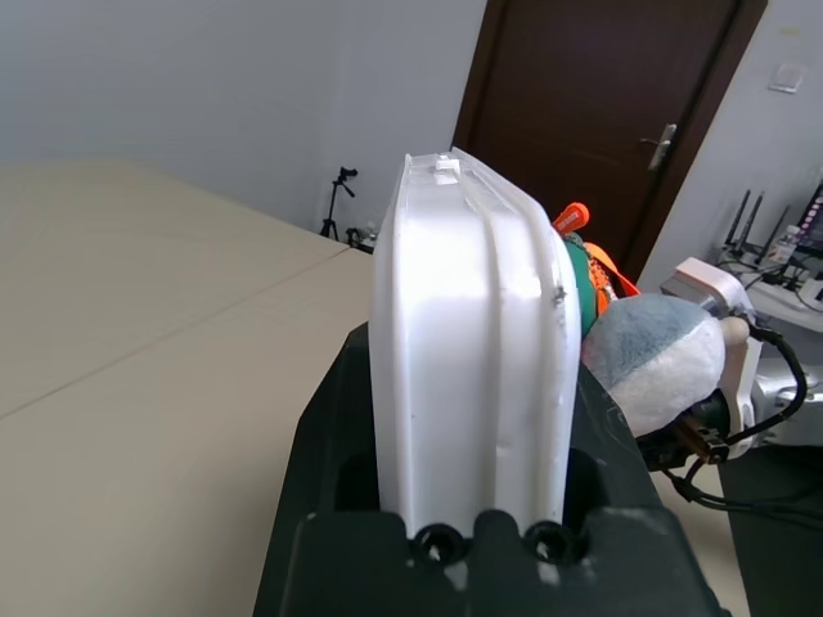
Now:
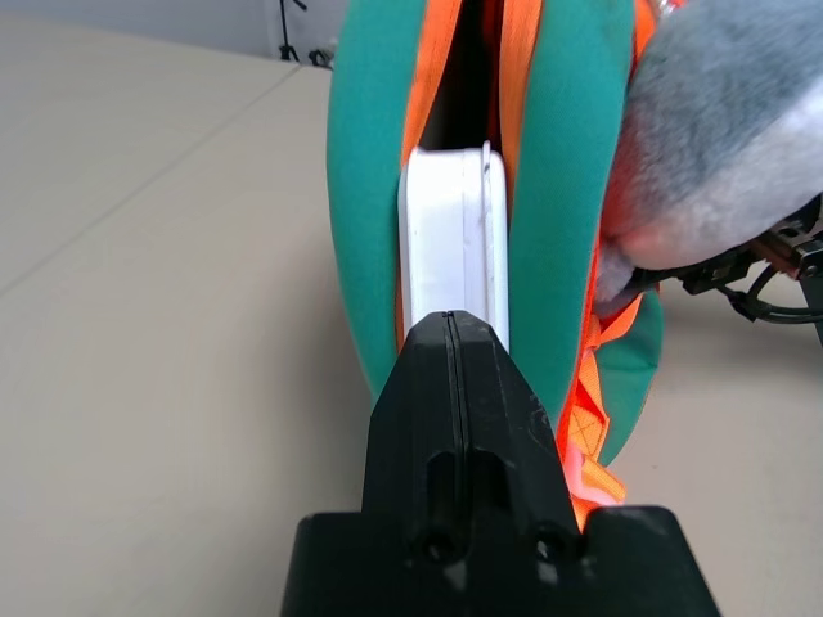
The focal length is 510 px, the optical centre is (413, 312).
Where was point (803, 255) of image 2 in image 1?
[710, 446]
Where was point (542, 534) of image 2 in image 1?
on the gripper
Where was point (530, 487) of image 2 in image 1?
on the gripper
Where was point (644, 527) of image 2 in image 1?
on the gripper
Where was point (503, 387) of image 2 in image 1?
on the gripper
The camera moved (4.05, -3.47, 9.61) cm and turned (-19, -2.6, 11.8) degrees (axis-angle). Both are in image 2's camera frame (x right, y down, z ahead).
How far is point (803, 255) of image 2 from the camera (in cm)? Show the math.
In image 1: (710, 446)
Lens distortion: small
Corrected for the turn = (710, 446) rotated by (19, 2.6, -11.8) degrees = (742, 210)
Shift in x = 742 - 803 = -61 px
Pixels from centre = 742 - 413 = 329 px
Depth = (focal length * move right - pixels from centre * move ahead) / shift = (510 * 4.05 - 329 * 9.61) / (-61) = (2065.5 - 3161.69) / (-61) = -1096.19 / (-61) = 18.0 cm
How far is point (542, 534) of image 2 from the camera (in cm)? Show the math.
In image 1: it moves with the camera, so can't triangulate
Depth by eye ≈ 6.4 cm
